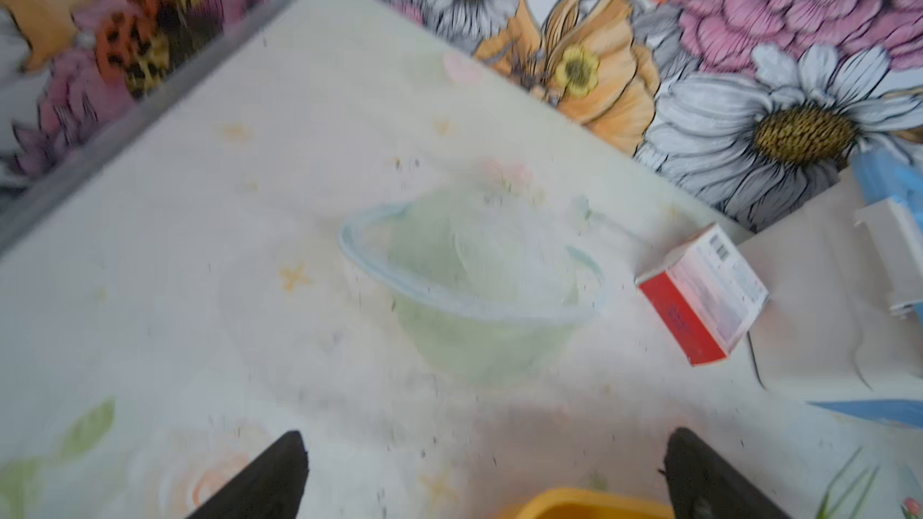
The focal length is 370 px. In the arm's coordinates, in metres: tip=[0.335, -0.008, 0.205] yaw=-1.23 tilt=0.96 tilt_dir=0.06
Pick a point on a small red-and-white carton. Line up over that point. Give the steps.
Small red-and-white carton: pixel (707, 293)
Spot straight below the gripper: (389, 438)
Offset right in the picture: about 0.317 m
Offset up in the picture: about 0.130 m
Picture right, in the arm's axes = (cos(yaw), sin(yaw)) = (cos(-1.23), sin(-1.23)) = (0.334, -0.942)
Picture up, in the arm's axes = (-sin(yaw), cos(yaw)) = (0.942, 0.334)
Move = offset right * picture right + offset up * picture up = 0.317 * (0.334, -0.942) + 0.130 * (0.942, 0.334) = (0.228, -0.255) m
Target = tip + move = (0.335, -0.008) + (0.228, -0.255) = (0.563, -0.263) m
Length of the move = sqrt(0.228^2 + (-0.255)^2) = 0.342 m
Lined up to begin with (within 0.02 m)? 0.342 >= 0.02, so no
